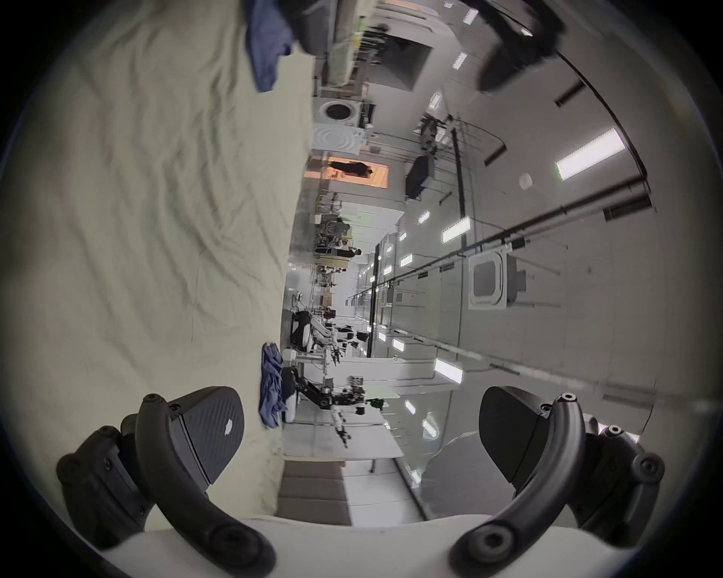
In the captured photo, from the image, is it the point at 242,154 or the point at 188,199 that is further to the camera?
the point at 242,154

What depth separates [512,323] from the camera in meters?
4.636

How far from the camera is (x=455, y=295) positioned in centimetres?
738.2

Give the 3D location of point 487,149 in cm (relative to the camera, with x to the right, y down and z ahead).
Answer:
(428.0, -475.8, 539.8)

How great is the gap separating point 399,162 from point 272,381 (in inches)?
348.11

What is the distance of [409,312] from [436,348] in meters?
2.144

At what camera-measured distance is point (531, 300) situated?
13.376 feet

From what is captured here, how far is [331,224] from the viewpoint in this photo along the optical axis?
23.173ft

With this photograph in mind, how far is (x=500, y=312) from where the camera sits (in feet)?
16.877

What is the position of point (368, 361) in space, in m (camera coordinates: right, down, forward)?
(0.214, 2.214, 6.432)

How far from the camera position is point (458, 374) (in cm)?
401.5

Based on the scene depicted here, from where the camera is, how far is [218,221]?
0.317 metres

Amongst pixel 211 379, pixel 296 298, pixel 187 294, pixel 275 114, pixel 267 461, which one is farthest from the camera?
pixel 296 298

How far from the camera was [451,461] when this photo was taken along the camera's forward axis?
3.725 feet

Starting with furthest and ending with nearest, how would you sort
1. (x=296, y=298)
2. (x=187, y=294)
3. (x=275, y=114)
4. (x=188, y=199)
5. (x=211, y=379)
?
(x=296, y=298), (x=275, y=114), (x=211, y=379), (x=187, y=294), (x=188, y=199)

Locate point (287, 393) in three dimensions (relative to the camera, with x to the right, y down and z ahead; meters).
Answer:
(-0.882, 1.245, 2.281)

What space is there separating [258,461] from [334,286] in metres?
7.900

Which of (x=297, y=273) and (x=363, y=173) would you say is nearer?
(x=297, y=273)

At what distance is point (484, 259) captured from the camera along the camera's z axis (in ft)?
11.132

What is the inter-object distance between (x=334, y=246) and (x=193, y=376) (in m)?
7.326

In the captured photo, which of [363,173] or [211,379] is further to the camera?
[363,173]

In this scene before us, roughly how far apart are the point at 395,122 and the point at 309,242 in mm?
5567

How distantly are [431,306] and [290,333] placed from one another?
642.4 centimetres
